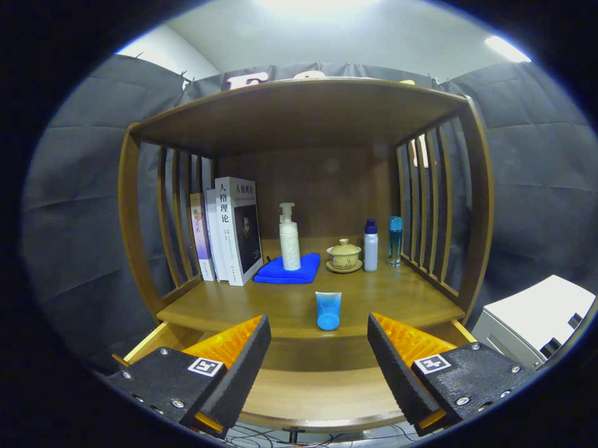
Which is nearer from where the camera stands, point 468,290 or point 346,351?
point 468,290

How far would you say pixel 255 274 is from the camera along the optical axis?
0.496 metres

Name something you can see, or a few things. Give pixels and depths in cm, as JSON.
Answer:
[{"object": "lidded teacup", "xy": [344, 255], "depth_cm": 45.0}, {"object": "wooden countertop", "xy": [385, 298], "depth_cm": 32.0}, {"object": "blue tube", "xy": [327, 310], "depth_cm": 25.7}, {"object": "folded blue cloth", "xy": [273, 272], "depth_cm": 44.6}, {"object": "white pump bottle", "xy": [289, 239], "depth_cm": 48.2}]

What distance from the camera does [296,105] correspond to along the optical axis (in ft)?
0.839

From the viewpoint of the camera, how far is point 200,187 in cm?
46.4

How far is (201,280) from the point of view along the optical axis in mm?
447

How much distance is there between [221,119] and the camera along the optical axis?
276 millimetres

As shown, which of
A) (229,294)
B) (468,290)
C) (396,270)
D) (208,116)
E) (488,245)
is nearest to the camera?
(488,245)

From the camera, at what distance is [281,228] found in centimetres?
48.5

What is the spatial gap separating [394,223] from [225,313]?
427 millimetres

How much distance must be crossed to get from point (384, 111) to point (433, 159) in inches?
5.43

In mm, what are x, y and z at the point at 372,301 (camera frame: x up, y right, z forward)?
(-156, 127, 318)

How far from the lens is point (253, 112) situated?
271 millimetres

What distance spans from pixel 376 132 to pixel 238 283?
0.486 meters

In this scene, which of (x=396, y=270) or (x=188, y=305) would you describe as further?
(x=396, y=270)

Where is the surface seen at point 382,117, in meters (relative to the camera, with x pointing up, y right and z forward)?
(0.217, 0.141, 0.290)

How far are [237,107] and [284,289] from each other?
0.390 meters

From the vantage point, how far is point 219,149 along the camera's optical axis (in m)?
0.460
